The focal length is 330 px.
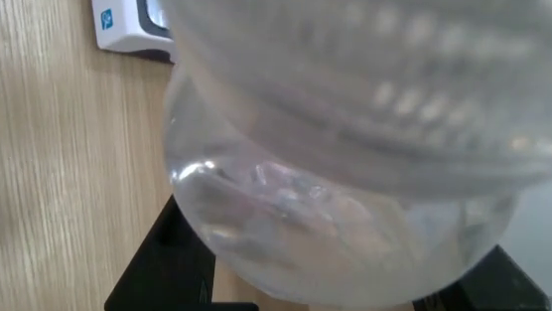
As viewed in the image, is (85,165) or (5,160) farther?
(85,165)

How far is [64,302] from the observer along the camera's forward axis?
289 millimetres

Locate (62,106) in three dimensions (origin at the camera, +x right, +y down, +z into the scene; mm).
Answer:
(-201, -46, 304)

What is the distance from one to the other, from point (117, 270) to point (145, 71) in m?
0.226

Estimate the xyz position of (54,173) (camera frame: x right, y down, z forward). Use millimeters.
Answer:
(-202, 16, 292)

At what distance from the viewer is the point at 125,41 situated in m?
0.324

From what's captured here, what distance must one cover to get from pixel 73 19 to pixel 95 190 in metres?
0.171

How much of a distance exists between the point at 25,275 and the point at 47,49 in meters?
0.202

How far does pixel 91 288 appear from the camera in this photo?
0.309 metres

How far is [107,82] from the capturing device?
1.130ft

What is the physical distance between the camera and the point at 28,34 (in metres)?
0.288

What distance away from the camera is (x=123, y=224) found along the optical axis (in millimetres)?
343

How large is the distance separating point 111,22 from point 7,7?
0.081 metres

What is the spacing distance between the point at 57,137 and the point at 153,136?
0.104 metres

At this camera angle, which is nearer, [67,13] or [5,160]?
[5,160]

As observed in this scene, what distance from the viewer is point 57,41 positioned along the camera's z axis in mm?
307

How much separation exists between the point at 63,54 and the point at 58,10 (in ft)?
0.138

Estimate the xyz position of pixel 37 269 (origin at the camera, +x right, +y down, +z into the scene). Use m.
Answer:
(-0.206, 0.099, 0.274)

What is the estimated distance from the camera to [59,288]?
28.6 centimetres

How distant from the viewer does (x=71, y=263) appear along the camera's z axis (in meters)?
0.297
